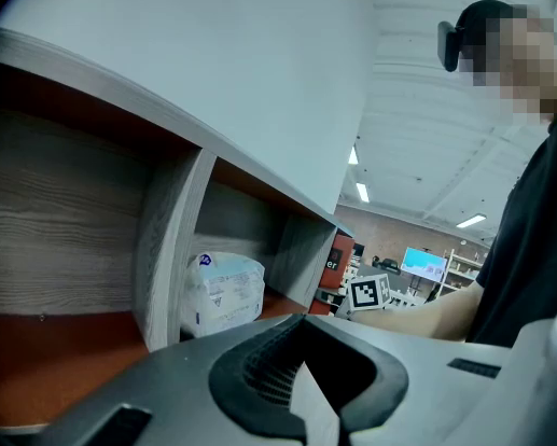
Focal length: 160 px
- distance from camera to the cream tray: Cream tray not found.
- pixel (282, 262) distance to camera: 40.6 cm.
